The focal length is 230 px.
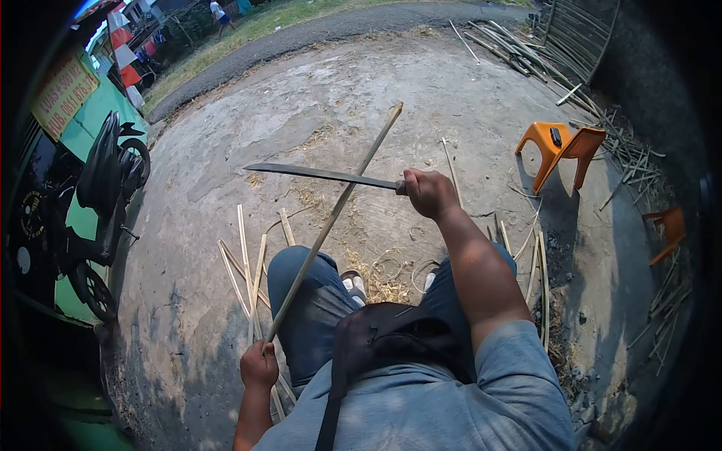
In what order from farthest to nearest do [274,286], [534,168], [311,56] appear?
1. [311,56]
2. [534,168]
3. [274,286]

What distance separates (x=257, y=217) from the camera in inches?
37.96

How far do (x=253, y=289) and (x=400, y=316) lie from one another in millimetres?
668

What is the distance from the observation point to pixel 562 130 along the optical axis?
2.333 feet

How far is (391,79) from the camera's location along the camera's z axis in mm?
1303

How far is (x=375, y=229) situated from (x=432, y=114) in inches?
29.09

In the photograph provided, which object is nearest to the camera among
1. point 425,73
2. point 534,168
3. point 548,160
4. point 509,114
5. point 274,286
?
point 274,286

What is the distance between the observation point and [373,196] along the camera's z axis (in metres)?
0.95

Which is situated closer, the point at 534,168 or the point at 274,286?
the point at 274,286

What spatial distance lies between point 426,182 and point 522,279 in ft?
2.19

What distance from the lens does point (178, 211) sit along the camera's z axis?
1018mm

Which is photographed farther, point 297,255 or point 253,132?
point 253,132

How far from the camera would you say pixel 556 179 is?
83.4cm

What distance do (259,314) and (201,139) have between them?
1.35 metres

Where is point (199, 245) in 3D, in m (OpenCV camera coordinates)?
(-0.790, 0.077, 0.923)

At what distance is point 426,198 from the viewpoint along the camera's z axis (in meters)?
0.41

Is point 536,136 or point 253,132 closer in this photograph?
point 536,136

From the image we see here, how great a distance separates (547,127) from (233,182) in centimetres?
159.6

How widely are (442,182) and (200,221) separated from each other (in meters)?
1.14

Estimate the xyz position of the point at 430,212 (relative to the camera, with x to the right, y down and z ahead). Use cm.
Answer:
(12.6, -3.1, 41.2)

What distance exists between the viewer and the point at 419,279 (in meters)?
0.81

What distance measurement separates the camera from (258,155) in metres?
1.12

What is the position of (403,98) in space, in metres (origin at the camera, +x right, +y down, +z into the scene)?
(0.244, -0.774, 1.187)
